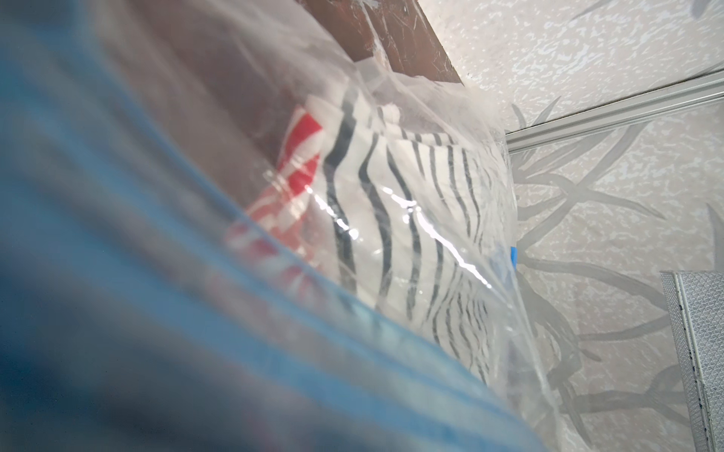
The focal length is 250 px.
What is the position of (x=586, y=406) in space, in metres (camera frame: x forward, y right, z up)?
(0.445, 0.399, -0.301)

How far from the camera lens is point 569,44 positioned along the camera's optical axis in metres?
0.341

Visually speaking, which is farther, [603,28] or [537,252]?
[537,252]

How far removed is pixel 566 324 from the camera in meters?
0.475

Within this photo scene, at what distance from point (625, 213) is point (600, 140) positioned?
0.444 feet

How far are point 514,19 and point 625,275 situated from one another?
0.436 meters

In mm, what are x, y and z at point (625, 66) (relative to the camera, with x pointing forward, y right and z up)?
(378, 396, 222)

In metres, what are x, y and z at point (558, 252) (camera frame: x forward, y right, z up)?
(0.495, 0.387, -0.052)

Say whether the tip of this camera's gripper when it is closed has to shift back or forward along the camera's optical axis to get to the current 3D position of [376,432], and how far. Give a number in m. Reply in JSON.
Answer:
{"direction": "back", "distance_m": 0.034}

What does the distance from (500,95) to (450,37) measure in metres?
0.168

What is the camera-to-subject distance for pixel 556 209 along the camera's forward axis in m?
0.505

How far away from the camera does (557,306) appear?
0.485 metres

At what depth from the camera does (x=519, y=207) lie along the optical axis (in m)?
0.542

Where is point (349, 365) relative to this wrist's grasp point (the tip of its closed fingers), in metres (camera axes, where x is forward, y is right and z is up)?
(-0.012, -0.004, 0.007)

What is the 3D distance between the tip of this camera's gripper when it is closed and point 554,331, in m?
0.554

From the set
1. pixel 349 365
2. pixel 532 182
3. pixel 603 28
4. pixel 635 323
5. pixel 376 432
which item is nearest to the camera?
pixel 376 432

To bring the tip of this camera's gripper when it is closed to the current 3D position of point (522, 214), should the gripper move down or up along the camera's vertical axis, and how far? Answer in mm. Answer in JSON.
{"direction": "up", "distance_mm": 70}

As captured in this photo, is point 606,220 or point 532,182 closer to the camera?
point 606,220

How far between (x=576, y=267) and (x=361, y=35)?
0.547 meters

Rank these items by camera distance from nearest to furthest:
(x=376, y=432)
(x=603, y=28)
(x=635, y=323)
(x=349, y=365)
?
(x=376, y=432)
(x=349, y=365)
(x=603, y=28)
(x=635, y=323)

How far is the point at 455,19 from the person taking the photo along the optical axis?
303 mm

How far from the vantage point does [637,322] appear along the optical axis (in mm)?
421

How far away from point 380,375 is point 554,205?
0.570m

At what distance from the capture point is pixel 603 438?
42.9 centimetres

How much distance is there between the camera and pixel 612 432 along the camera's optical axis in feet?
1.391

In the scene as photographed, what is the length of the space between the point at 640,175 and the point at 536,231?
176 mm

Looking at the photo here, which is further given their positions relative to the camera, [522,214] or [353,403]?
[522,214]
